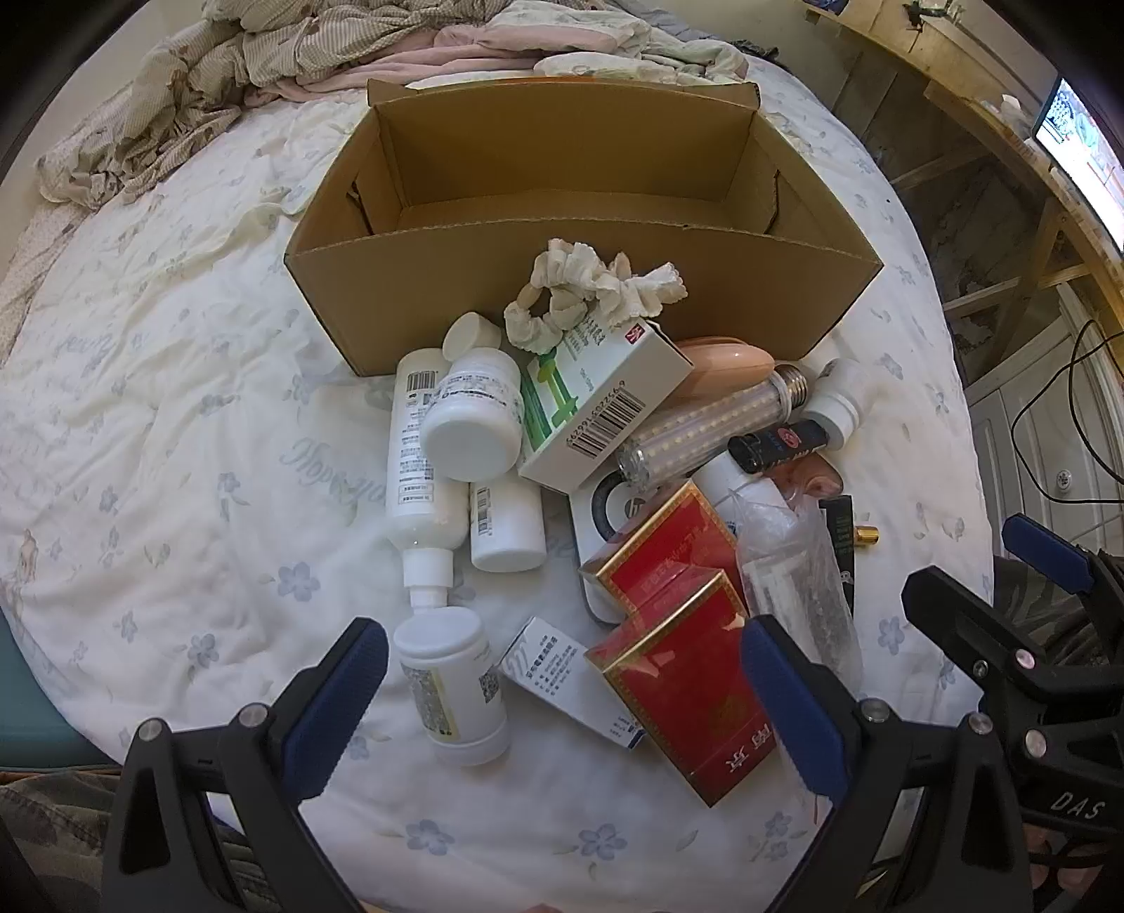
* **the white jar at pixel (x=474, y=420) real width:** 35mm.
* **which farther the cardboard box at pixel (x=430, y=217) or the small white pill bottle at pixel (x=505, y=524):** The cardboard box.
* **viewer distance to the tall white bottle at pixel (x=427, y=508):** 178mm.
